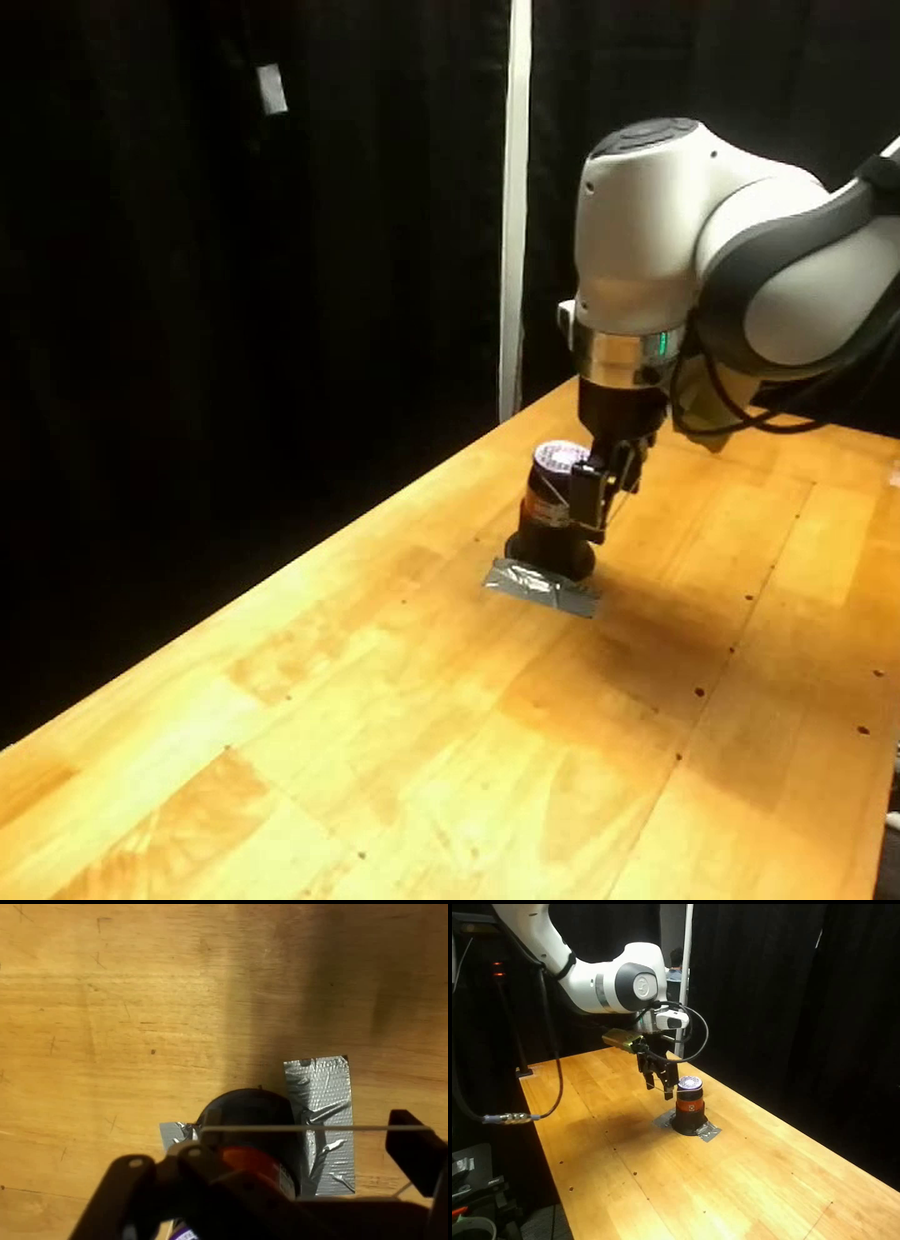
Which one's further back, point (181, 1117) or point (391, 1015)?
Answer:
Point (181, 1117)
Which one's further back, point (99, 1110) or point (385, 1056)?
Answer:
Point (99, 1110)
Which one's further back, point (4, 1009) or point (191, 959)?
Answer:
Point (4, 1009)
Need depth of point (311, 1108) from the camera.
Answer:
About 274 mm
